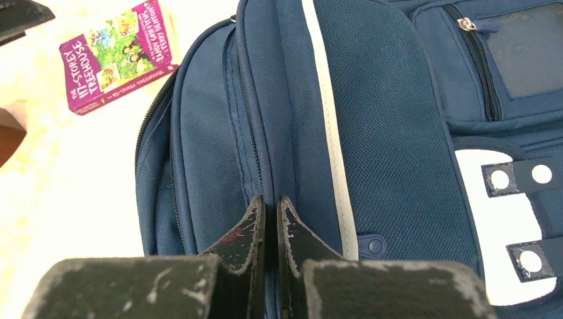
**Question:** I'd like the distance from the camera to the point at <14, 98>. In centimeters, please. No need to be exact. Answer in a sentence.
**Answer:** Its depth is about 54 centimeters.

**Question:** In this image, is the point at <10, 96> over 40 centimeters away from the camera?
**Answer:** yep

**Question:** What's the distance from my viewpoint to the point at <404, 53>? In centimeters, please. No need to be exact. Tell me briefly.
**Answer:** Roughly 24 centimeters.

**Question:** distance between the point at <448, 222> and the point at <14, 98>? In centimeters, please. No need to be exact. Tell me briefly.
**Answer:** Approximately 72 centimeters.

